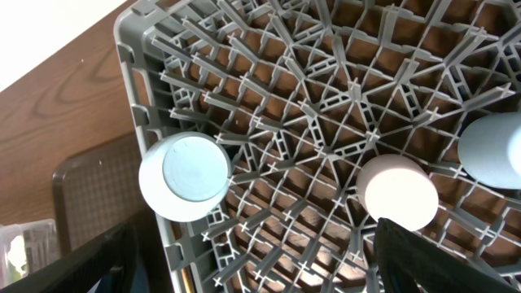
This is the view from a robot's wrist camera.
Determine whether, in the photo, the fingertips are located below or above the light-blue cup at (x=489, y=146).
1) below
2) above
1
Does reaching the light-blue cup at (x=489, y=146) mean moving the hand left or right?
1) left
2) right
2
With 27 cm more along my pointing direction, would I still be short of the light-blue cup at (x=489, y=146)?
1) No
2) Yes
1
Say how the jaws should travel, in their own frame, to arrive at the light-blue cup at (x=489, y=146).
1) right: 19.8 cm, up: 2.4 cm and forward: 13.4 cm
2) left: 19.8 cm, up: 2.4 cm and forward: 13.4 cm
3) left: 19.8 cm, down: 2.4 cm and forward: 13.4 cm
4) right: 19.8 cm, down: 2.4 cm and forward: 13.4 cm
4
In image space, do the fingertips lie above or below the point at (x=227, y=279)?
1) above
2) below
1
